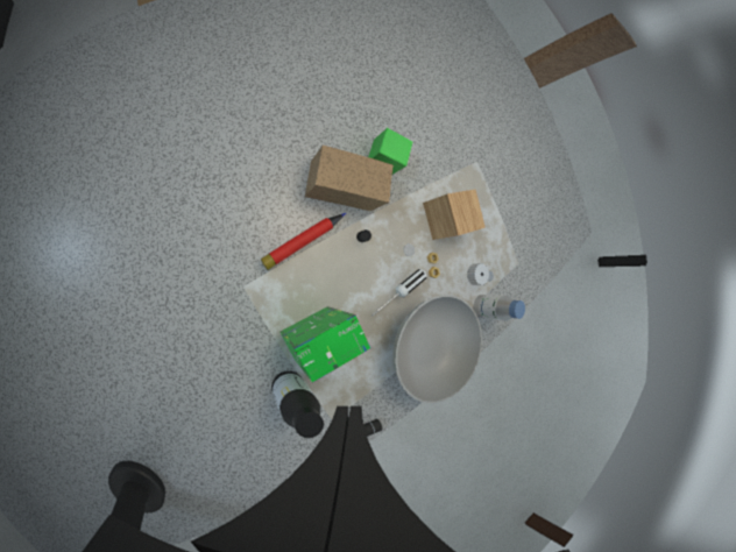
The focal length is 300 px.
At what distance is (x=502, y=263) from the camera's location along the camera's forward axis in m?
0.55

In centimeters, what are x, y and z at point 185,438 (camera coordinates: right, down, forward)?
(-24.6, 21.8, 30.7)

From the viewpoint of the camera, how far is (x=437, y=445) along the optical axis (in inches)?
53.27

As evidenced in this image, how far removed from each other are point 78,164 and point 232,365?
353 millimetres

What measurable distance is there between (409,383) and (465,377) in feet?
0.32

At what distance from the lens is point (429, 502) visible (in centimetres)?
134.6

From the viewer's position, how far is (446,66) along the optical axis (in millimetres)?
503

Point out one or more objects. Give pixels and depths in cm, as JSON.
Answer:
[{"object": "bottle", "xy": [297, 404], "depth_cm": 28.1}, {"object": "screwdriver", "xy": [408, 285], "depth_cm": 42.8}, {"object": "nut", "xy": [431, 273], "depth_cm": 46.1}, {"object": "marker", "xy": [299, 241], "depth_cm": 36.4}, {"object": "cap", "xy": [363, 235], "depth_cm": 40.3}, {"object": "box", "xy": [325, 341], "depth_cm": 29.2}]

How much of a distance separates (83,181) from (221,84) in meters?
0.24

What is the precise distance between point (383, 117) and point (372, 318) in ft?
1.05

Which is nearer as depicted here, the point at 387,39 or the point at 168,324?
the point at 168,324

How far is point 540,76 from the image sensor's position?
4.547 ft

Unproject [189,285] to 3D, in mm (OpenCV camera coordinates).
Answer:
(-219, 12, 321)

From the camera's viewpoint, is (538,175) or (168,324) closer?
(168,324)

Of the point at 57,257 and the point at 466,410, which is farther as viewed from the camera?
the point at 466,410

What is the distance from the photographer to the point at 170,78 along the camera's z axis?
0.963ft

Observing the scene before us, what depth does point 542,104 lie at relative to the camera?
0.66m

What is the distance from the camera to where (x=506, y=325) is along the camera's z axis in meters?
0.55
